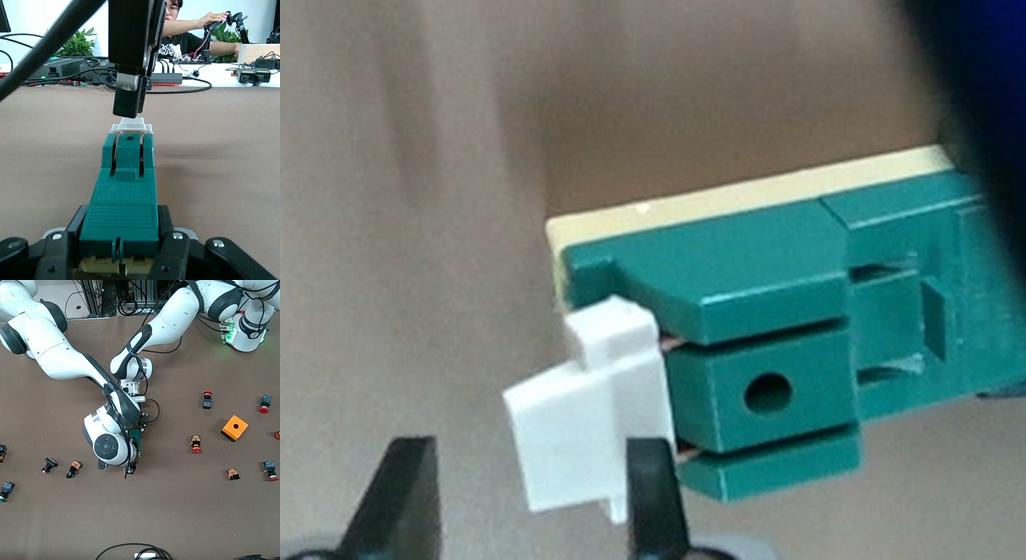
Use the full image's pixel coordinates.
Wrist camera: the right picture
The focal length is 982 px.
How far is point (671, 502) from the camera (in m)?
0.14
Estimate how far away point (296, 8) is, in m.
0.18
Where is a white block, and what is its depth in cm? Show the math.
Location: (594, 437)
Opposite edges: (571, 313), (609, 514)
Apparent span = sqrt((609 - 571)**2 + (514 - 313)**2) = 205 px
Physical span ~ 3.6 cm
Depth = focal length * physical span / apparent span = 982 * 3.6 / 205 = 17.2 cm
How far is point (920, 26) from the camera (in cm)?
20.1
